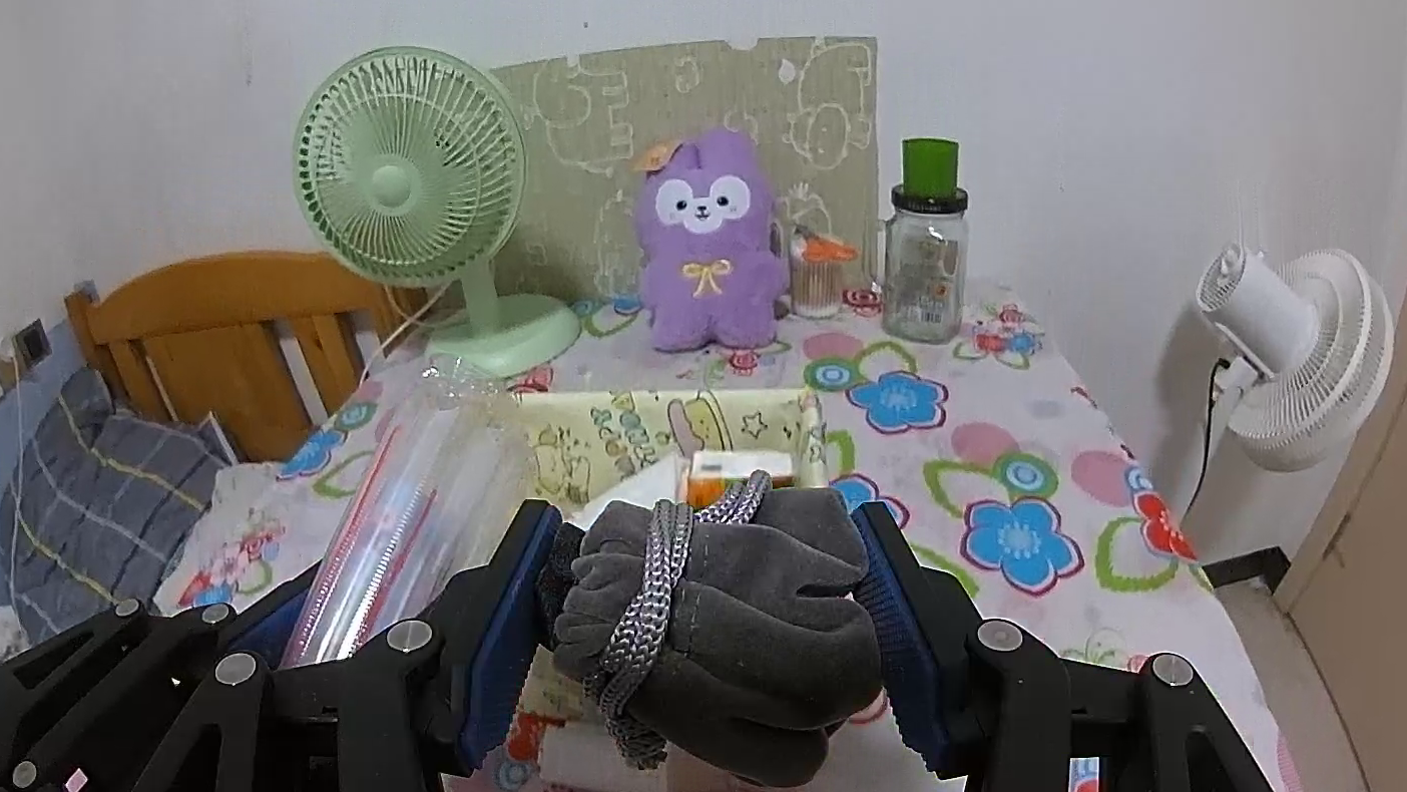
If the arm was aimed at the green lid but stopped at the purple plush, on which side of its target did it miss, left or right?
Answer:
Left.
Should a person facing the camera turn right to look at the green lid?
Answer:
No.
